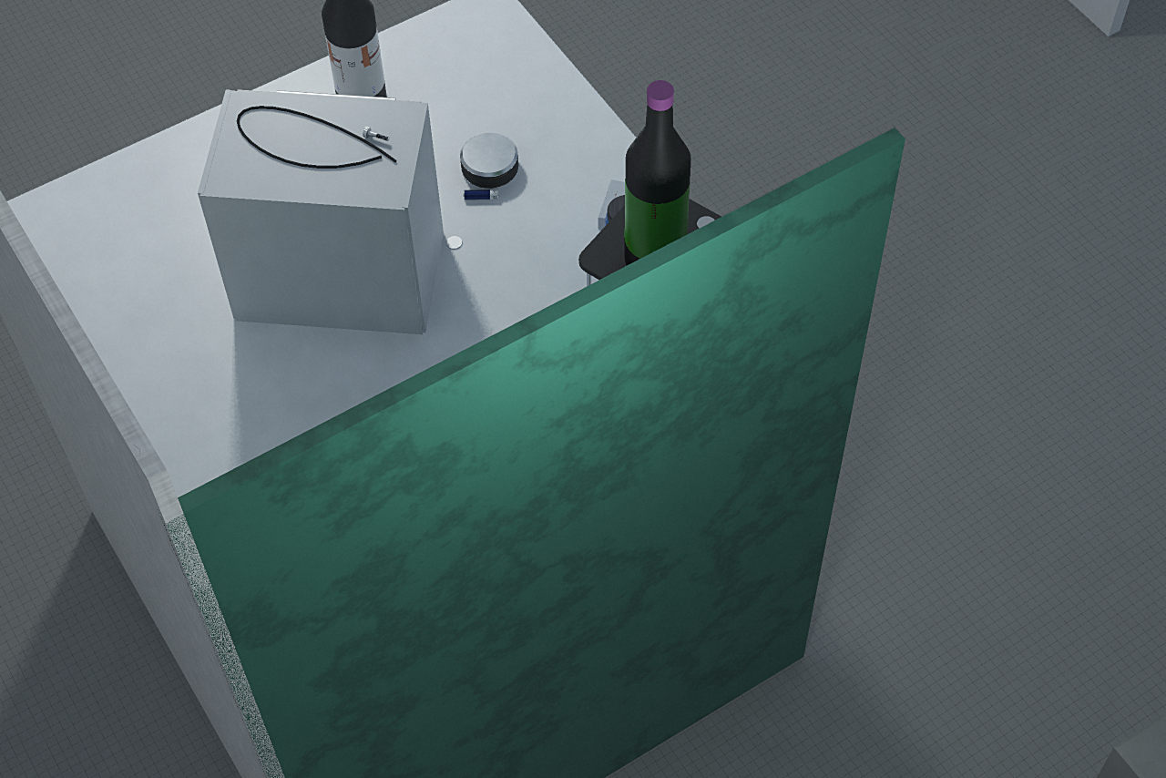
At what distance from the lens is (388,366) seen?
2578 mm

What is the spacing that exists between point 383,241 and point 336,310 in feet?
0.59

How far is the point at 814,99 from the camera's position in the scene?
3.99 metres

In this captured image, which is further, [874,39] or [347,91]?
[874,39]

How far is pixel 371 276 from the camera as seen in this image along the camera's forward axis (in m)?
2.50

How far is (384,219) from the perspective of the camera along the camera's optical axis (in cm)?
239.8

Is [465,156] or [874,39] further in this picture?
[874,39]

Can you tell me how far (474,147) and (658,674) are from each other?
87.1 centimetres

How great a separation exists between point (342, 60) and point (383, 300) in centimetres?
40.9

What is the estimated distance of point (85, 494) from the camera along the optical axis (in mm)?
3365

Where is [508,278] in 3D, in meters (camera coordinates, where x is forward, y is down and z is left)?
(2.660, -0.157, 0.106)

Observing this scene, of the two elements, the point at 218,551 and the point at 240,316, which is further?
the point at 240,316

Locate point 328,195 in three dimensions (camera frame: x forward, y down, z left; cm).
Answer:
(239.3, -24.8, 32.6)

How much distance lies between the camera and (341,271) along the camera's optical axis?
2503mm

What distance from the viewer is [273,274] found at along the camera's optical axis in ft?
8.28

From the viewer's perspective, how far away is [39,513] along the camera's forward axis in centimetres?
345.1

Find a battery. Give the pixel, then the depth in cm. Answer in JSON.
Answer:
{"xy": [481, 194], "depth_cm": 272.9}

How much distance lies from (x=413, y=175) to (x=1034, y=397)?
1.61 metres
